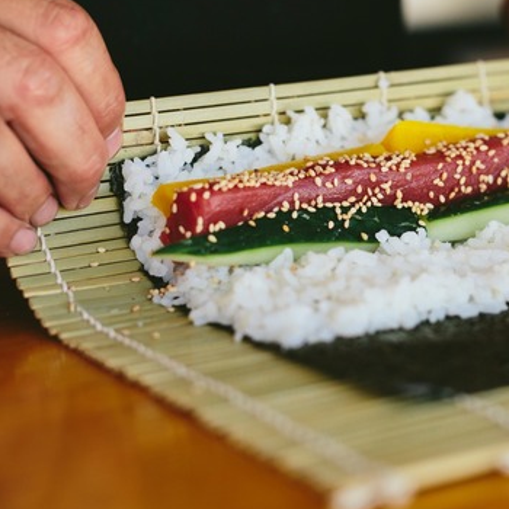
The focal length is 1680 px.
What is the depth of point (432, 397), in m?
0.50
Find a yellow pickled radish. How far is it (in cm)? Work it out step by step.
Location: (389, 143)
Edges: (150, 201), (502, 128)
Size in pixels = √((502 - 150)² + (201 - 128)²) = 359 px
Real size ≈ 14.5 cm
Depth = focal length · real size / size in pixels = 1680 · 14.5 / 359 = 67.9 cm
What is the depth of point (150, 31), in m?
0.84
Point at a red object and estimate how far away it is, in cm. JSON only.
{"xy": [389, 176], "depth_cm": 63.9}
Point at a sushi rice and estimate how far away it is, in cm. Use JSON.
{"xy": [397, 262], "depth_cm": 59.8}
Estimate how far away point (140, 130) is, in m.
0.65
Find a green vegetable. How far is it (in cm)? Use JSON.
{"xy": [394, 221], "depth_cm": 62.9}
